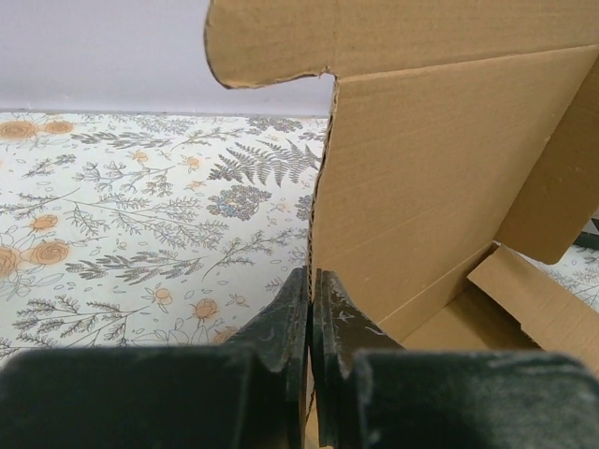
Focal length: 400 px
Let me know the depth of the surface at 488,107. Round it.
approx. 20 cm

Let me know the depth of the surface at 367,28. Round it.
approx. 12 cm

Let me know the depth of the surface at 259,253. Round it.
approx. 39 cm

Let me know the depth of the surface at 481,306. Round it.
approx. 38 cm

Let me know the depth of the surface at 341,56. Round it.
approx. 12 cm

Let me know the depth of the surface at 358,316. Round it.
approx. 10 cm

